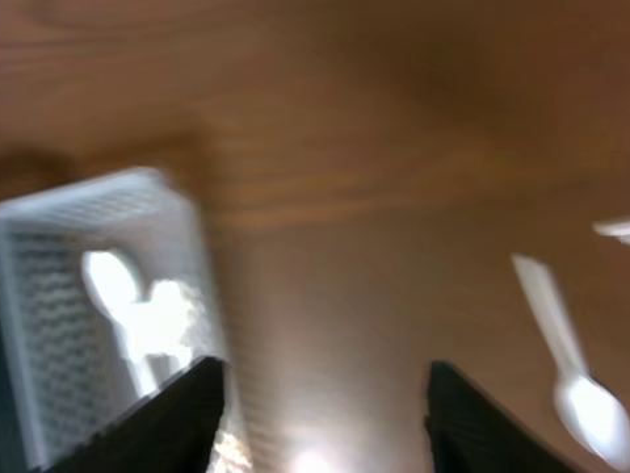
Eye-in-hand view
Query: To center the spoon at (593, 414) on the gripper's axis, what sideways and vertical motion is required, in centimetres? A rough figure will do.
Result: Right by 22 cm; down by 21 cm.
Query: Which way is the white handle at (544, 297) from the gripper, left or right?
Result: Right.
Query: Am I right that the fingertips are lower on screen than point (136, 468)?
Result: No.
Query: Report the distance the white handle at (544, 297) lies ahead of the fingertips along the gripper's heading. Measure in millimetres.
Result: ~234 mm.
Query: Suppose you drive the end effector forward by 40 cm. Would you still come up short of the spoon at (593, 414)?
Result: No.
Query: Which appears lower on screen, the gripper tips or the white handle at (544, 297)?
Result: The gripper tips.
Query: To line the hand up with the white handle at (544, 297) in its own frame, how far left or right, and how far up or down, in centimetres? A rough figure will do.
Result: Right by 19 cm; down by 13 cm.
